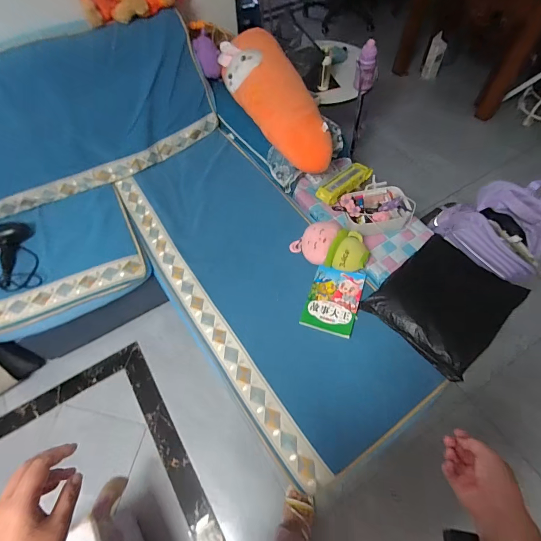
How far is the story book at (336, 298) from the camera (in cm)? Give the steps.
Opposite edges: (341, 271), (322, 331)
Physical size ≈ 22.3 cm
Size in pixels = √((341 - 322)² + (331 - 271)²) = 63 px
Focal length ≈ 340 px
Distance from the camera = focal length × physical size / size in pixels = 340 × 22.3 / 63 = 120.3 cm
